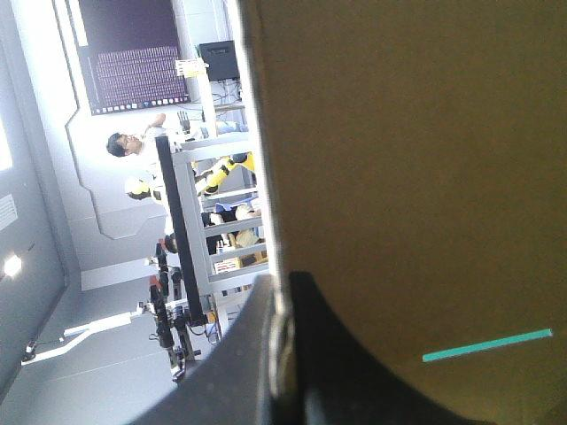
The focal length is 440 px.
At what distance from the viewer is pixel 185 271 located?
6.195ft

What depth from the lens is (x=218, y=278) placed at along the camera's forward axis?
1972mm

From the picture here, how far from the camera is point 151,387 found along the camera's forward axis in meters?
3.467

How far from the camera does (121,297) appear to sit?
4.695 m

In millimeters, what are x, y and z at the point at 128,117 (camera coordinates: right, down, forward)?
(-1573, -760, 4558)

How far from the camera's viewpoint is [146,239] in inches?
193.35

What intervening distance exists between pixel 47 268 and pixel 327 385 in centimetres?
498.2

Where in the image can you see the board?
(417, 178)

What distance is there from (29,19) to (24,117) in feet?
3.031

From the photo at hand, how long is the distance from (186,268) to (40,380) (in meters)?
2.644

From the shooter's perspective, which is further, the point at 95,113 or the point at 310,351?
the point at 95,113

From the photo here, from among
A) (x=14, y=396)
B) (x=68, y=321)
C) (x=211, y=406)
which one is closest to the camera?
(x=211, y=406)

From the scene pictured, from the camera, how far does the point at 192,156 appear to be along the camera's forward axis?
5.968ft

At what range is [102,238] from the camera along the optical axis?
4.807 m

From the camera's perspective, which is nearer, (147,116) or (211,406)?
(211,406)

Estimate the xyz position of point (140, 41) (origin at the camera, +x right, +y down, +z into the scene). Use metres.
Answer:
(-1.406, -1.509, 4.448)

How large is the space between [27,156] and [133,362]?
2.222 metres

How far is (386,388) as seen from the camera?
0.218ft
